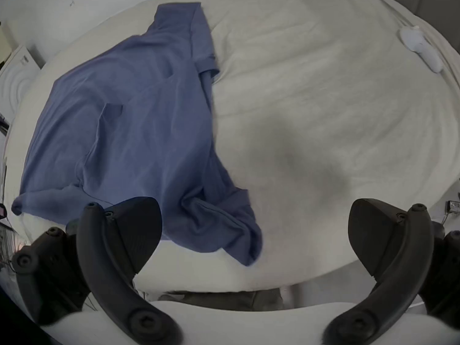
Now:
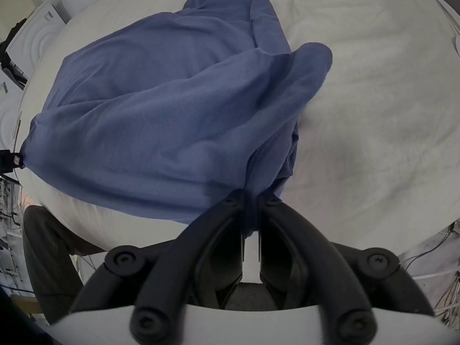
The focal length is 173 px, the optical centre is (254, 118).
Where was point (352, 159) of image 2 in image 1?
[274, 174]
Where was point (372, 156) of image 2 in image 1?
[296, 168]
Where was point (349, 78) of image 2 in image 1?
[271, 100]
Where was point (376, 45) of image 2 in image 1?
[304, 61]
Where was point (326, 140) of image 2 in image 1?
[247, 160]
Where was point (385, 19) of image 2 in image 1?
[318, 33]
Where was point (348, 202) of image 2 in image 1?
[274, 212]
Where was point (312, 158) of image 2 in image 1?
[236, 177]
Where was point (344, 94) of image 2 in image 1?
[266, 116]
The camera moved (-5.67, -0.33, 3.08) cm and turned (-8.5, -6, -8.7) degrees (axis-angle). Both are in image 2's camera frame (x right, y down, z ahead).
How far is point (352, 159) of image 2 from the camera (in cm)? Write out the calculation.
In image 1: (274, 174)
Lens distortion: too large to triangulate
Depth by eye ≈ 13.6 cm
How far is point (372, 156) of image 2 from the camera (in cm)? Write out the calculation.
In image 1: (296, 168)
Lens distortion: too large to triangulate
Depth by eye ≈ 13.4 cm
